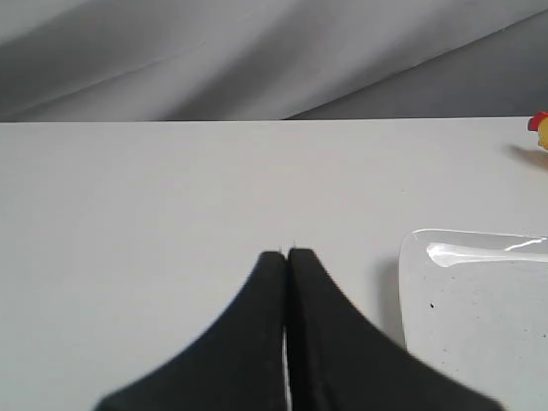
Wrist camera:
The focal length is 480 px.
In this image, the depth of the surface at (x=392, y=382) is roughly 6 cm.
Between the surface at (x=310, y=311) and the surface at (x=86, y=337), the more distant from the lens is the surface at (x=86, y=337).
Looking through the camera, the surface at (x=285, y=96) is about 80 cm away.
